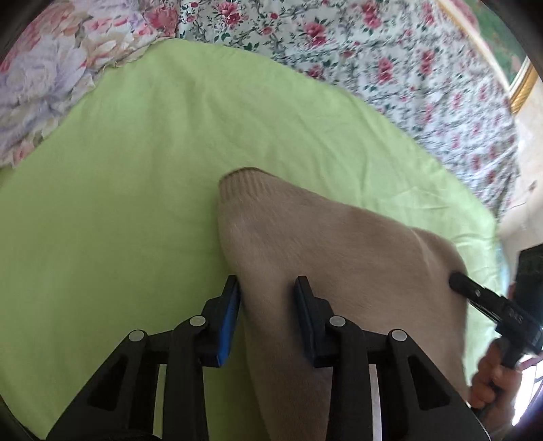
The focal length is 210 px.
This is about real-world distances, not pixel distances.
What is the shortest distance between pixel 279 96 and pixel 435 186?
0.368 metres

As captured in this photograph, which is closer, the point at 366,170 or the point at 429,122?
the point at 366,170

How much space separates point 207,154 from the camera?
184mm

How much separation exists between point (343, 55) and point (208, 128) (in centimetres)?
27.1

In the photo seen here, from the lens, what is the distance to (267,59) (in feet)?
0.859

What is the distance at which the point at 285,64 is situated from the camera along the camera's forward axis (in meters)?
0.277

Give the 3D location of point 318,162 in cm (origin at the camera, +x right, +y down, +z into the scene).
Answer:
(6.0, -7.6, 23.3)

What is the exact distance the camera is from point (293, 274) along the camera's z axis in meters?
0.119

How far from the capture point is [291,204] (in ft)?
0.493

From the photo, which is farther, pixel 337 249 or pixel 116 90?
pixel 116 90

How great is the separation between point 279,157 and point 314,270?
0.450 feet

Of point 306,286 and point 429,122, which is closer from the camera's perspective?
point 306,286

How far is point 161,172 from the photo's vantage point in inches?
6.28

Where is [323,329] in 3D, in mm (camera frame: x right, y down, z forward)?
(23, 41, 75)

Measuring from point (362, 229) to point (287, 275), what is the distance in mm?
74

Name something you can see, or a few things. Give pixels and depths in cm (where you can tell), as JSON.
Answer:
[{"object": "pale floral pillow", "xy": [44, 75]}, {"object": "green sheet", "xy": [136, 170], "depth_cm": 15.1}, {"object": "beige knit sweater", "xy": [339, 244], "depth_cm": 14.0}]

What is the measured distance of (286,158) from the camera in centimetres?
21.9

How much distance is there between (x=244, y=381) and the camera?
0.108 metres
